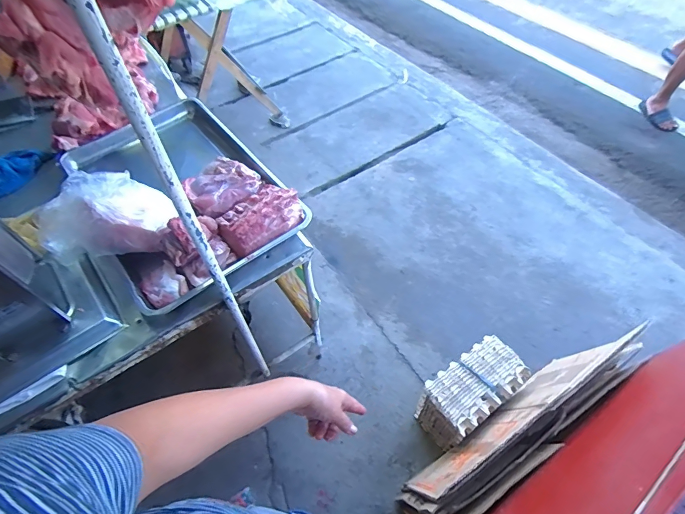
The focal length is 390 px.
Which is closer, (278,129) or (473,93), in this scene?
(278,129)

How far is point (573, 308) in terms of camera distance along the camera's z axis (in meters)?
1.61

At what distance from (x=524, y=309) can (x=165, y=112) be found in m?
1.40

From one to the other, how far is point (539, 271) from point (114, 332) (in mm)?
1584

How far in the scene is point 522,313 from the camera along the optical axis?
1.50 m

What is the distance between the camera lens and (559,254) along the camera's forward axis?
1.71 m

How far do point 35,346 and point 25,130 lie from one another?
723mm

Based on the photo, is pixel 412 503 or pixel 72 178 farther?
pixel 412 503

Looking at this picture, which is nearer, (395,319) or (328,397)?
(328,397)

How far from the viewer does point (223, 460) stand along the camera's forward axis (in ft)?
4.08

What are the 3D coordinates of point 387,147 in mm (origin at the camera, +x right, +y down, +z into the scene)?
(252, -608, 2171)

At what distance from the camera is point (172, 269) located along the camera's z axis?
813 millimetres

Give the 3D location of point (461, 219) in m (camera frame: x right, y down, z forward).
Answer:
(0.549, -0.170, 1.795)

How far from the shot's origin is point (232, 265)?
0.79 metres

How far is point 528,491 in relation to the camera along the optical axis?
0.74 meters

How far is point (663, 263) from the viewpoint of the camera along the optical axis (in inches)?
66.79

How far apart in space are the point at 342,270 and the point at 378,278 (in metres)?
0.16

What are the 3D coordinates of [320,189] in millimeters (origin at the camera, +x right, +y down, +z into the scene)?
(-111, -347, 1998)

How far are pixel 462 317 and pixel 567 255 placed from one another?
577 millimetres

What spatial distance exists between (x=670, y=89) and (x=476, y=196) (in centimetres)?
128.5

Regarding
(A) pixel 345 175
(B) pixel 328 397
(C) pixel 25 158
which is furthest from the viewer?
(A) pixel 345 175

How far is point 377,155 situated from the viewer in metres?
2.14

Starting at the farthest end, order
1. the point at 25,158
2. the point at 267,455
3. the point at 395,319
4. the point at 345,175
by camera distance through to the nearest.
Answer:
the point at 345,175 → the point at 395,319 → the point at 267,455 → the point at 25,158
